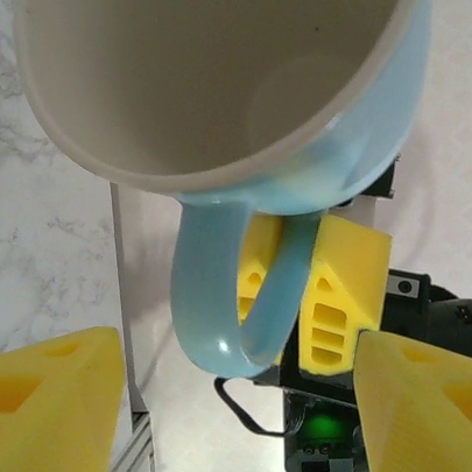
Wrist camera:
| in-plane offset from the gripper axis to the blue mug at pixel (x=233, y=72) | 0.3 centimetres left and 4.0 centimetres up |
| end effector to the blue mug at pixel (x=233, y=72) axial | 7.6 centimetres |
